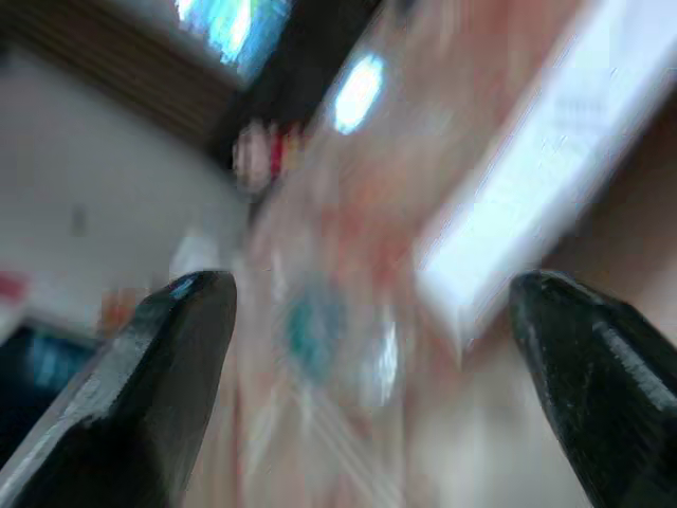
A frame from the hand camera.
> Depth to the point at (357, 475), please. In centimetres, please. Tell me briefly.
Around 24.8 centimetres.
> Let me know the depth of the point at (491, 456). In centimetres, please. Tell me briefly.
The point at (491, 456) sits about 17.9 centimetres away.
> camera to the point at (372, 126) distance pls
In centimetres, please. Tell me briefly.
Around 53.4 centimetres.
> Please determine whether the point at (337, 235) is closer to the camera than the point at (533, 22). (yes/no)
no
